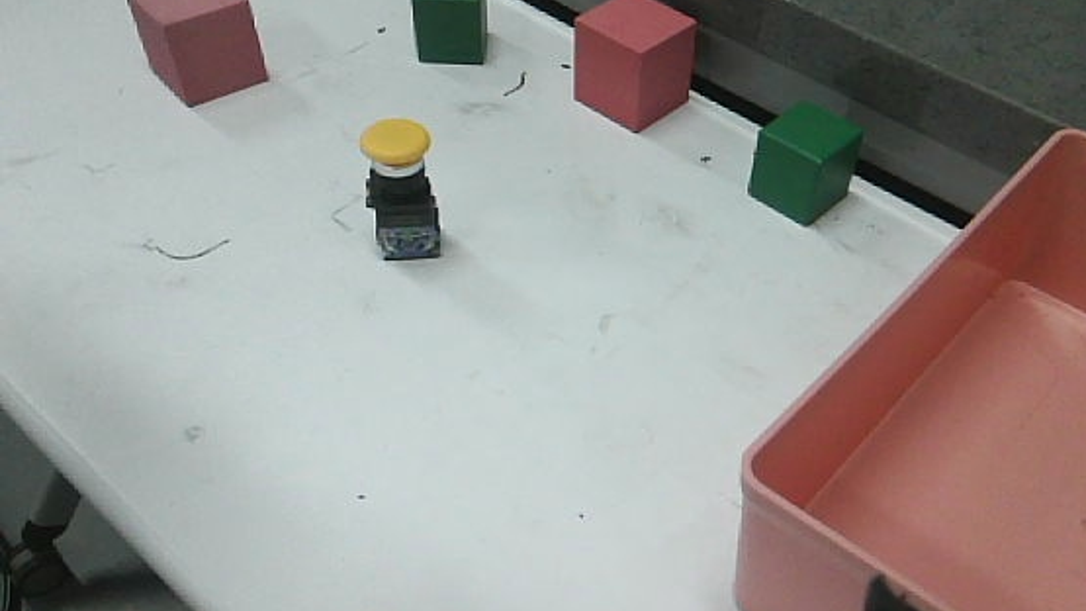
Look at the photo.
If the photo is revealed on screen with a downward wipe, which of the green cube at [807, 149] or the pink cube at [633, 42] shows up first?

the pink cube

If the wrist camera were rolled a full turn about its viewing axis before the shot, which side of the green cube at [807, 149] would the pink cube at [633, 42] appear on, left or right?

left

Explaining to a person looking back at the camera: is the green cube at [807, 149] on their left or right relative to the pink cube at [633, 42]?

left

